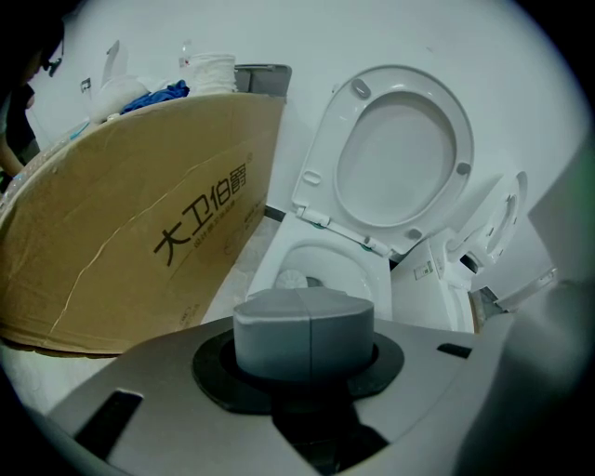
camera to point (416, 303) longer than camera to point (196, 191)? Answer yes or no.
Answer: yes
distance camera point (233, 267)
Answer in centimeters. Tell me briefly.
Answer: 63.3 cm.
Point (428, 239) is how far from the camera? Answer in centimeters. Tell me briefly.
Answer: Around 59.9 cm.
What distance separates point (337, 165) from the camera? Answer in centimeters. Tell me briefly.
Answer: 26.4 cm or so.
